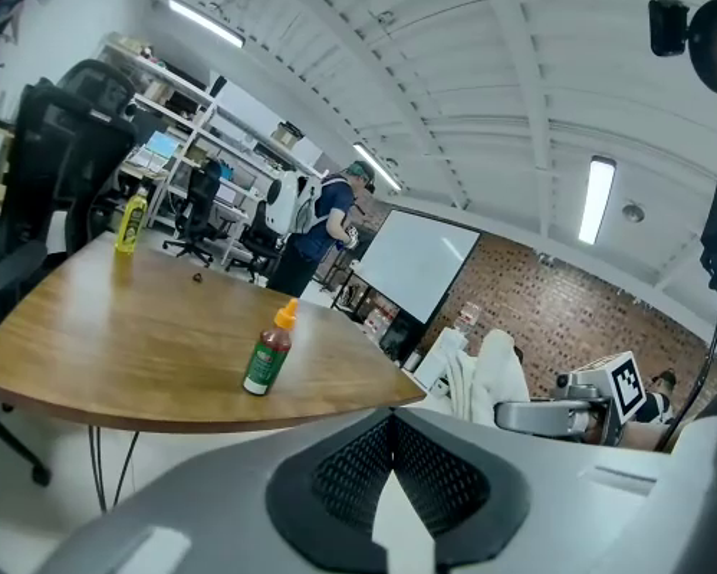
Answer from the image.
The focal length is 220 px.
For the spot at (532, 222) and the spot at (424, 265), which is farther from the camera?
the spot at (532, 222)

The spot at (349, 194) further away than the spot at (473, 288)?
no

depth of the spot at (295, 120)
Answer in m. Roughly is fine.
3.3 m

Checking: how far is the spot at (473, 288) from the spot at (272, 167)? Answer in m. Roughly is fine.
3.6 m

